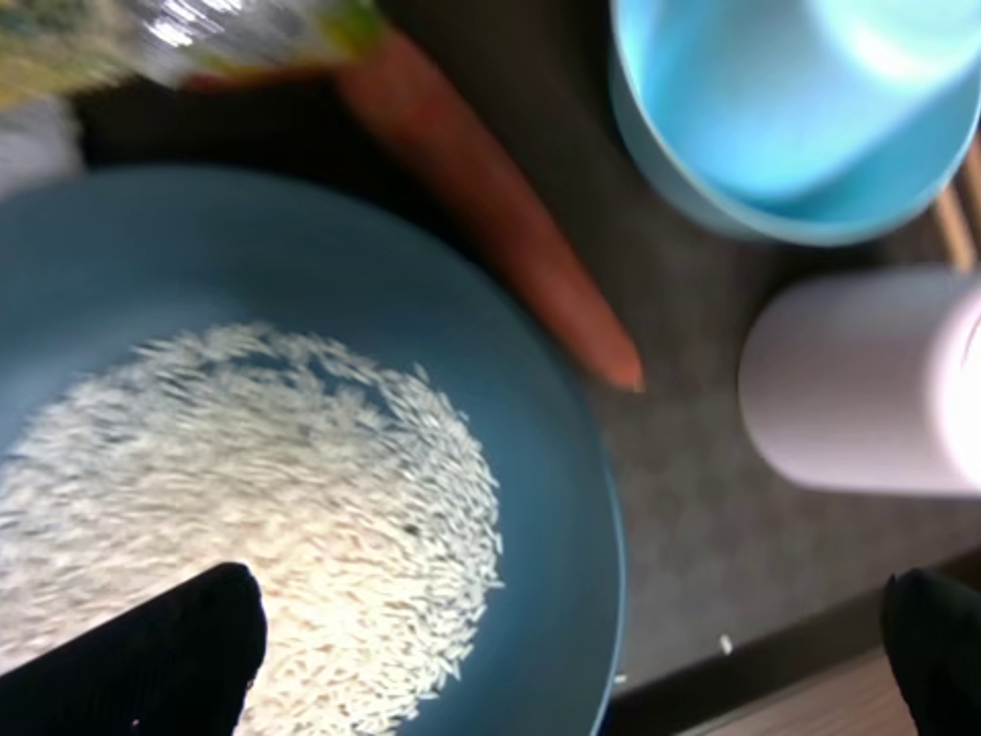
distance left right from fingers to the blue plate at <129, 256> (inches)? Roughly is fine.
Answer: left 5 inches
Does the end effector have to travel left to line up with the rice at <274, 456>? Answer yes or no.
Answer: yes
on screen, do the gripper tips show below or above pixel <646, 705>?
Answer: above
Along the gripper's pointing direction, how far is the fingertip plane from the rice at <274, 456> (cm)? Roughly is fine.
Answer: 9 centimeters
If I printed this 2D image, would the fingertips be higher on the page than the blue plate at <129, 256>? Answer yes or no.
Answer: no
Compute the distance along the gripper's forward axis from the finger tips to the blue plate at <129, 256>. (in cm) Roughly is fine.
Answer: 10 centimeters
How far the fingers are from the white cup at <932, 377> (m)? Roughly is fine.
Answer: 0.11 meters
